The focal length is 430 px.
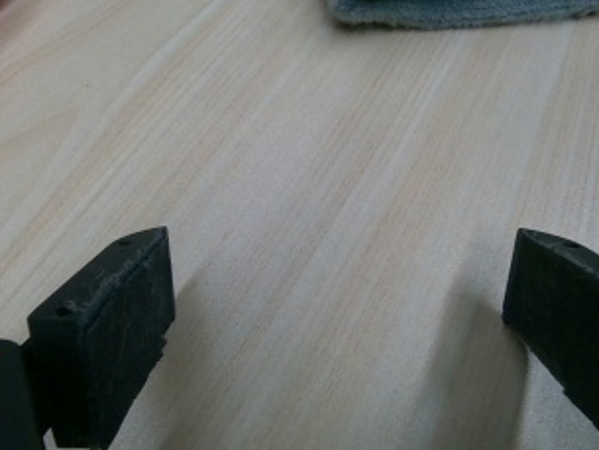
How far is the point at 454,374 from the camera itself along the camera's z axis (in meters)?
0.097

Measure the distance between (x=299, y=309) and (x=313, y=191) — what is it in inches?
1.35

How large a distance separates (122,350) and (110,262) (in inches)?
0.60

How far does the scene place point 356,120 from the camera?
0.132 m

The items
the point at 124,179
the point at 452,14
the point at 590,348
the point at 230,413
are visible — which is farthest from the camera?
the point at 452,14

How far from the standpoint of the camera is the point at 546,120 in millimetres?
132

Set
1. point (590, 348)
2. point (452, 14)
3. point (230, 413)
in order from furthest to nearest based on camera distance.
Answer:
point (452, 14)
point (230, 413)
point (590, 348)

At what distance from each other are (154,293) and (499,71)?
13.0 cm

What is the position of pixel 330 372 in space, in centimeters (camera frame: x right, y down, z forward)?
(0.7, 3.4, 9.7)

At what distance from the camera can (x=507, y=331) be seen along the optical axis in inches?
4.01

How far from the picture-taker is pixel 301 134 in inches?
5.10

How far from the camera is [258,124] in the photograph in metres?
0.131

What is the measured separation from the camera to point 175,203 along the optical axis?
0.118 metres

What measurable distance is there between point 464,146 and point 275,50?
7.1 cm

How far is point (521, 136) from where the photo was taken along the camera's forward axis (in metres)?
0.129

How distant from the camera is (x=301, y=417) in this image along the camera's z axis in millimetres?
93

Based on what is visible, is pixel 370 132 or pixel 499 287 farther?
pixel 370 132

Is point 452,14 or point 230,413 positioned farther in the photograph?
point 452,14

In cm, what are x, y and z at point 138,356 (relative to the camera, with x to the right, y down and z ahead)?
(-2.8, 2.3, 7.4)

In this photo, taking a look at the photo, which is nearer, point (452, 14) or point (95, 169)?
point (95, 169)

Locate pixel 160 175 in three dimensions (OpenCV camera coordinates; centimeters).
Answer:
(-4.0, -1.4, 12.2)

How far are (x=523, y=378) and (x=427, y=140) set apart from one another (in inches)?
2.74

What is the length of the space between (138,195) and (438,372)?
0.090 m
